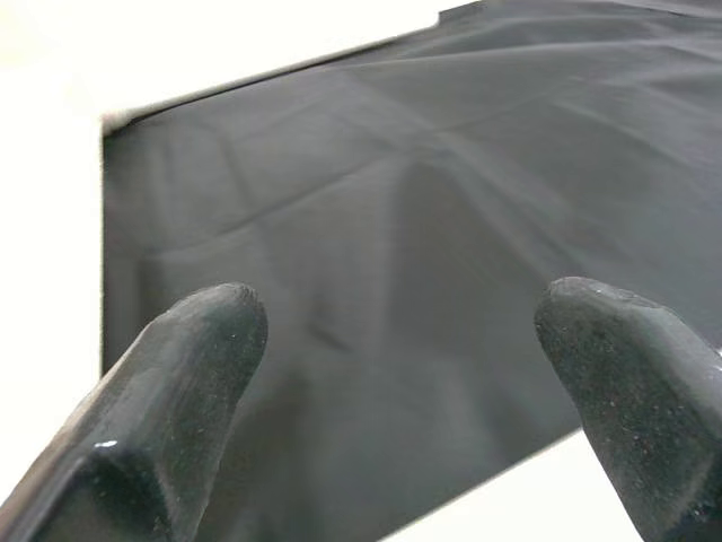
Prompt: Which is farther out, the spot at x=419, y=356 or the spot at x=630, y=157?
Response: The spot at x=630, y=157.

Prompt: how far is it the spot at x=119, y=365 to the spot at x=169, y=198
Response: 275 millimetres.

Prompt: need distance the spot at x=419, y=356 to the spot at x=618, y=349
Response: 112 millimetres.

